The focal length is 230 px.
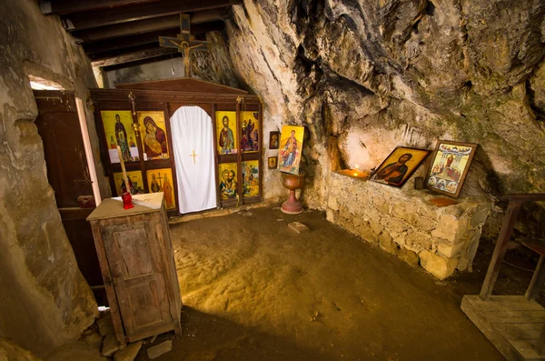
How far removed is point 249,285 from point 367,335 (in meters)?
1.74

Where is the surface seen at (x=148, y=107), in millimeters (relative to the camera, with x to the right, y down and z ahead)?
(-2776, -1627, 5223)

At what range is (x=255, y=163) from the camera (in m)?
6.61

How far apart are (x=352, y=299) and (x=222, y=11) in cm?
605

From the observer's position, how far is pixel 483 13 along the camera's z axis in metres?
2.29

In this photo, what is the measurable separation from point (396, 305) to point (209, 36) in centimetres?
710

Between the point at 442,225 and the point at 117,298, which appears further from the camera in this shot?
the point at 442,225

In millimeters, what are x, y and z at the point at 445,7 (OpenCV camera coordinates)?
(1836, -1831, 2475)

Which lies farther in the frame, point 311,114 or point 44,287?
point 311,114

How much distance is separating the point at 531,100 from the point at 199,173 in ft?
19.6

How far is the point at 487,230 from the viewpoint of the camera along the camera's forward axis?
15.3ft

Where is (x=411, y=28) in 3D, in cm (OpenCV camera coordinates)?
(174, -189, 291)

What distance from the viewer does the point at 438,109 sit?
3717mm

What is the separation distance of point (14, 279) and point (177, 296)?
59.0 inches

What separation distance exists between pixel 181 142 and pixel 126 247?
3746 mm

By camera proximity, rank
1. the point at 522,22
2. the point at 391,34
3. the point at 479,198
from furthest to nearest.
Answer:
the point at 479,198, the point at 391,34, the point at 522,22

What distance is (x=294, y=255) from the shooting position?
443 cm

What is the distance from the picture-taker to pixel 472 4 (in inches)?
90.0

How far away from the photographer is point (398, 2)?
267 centimetres

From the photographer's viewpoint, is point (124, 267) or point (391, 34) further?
point (391, 34)

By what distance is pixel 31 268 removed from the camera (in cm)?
227

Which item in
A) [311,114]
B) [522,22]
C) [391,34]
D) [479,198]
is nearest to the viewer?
[522,22]

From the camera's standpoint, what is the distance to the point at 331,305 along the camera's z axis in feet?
10.7
